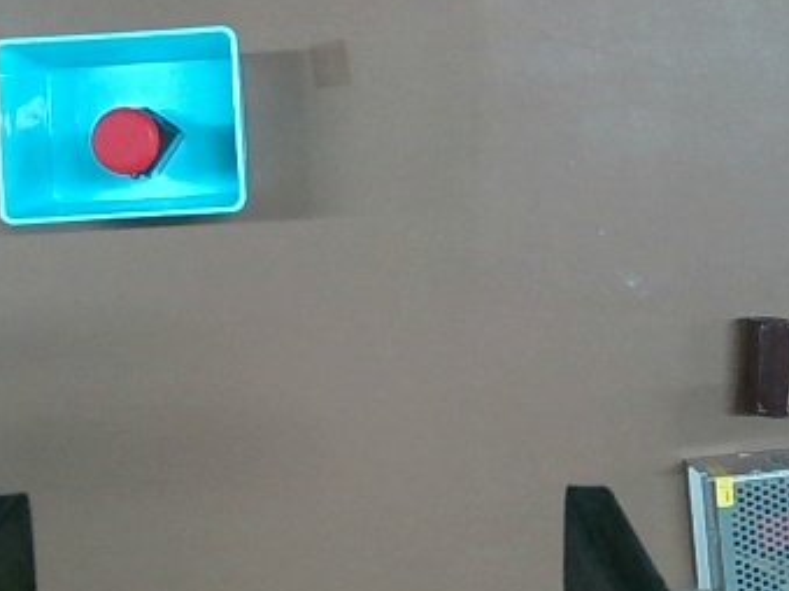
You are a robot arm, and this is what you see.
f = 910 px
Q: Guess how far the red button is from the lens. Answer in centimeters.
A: 51.8 centimetres
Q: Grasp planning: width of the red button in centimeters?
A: 3.9 centimetres
